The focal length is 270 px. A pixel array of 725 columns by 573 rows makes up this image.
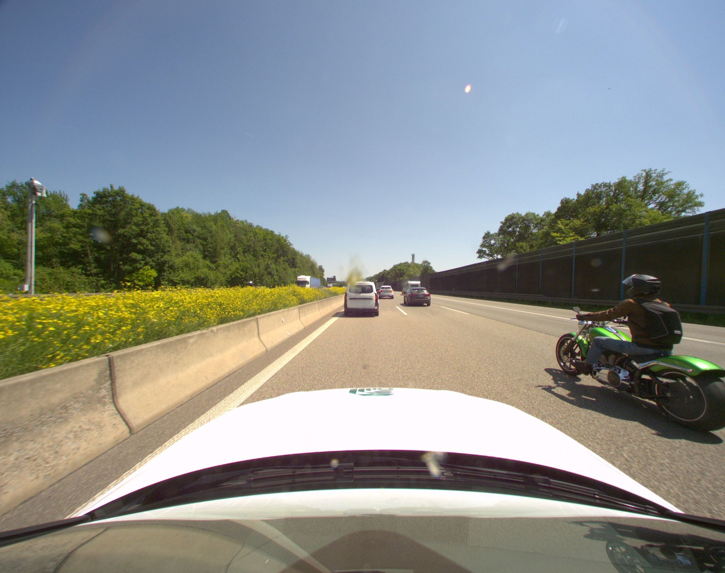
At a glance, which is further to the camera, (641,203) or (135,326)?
(641,203)

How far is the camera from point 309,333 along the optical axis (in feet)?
28.7

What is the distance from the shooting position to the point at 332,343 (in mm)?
7277

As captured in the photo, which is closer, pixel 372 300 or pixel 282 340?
pixel 282 340

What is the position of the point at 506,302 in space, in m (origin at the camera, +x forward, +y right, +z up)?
(24.98, 12.76, -1.64)

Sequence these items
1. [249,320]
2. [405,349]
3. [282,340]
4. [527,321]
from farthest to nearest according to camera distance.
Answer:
[527,321] → [282,340] → [405,349] → [249,320]

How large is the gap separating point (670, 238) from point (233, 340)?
20.5 m

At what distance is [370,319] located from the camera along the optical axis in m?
12.7

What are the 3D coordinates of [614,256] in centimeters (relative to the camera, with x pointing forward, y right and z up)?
(1712, 1561, 176)

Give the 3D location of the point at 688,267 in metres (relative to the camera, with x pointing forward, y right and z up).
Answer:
(13.08, 15.46, 0.83)

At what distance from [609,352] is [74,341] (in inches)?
254

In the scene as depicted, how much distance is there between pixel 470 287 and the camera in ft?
137

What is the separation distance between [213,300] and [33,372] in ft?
10.5

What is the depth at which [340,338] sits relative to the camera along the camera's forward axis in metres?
8.06

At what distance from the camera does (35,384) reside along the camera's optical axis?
7.09ft

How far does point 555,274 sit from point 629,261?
6.54 metres

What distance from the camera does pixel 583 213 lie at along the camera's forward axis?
46.0 metres

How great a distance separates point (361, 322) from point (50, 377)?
9.50 m

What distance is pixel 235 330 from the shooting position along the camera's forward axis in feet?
17.3

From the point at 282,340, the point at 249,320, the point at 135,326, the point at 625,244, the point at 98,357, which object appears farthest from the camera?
the point at 625,244

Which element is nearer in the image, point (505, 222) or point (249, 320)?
point (249, 320)

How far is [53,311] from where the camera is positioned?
9.70ft

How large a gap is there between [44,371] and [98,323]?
713mm
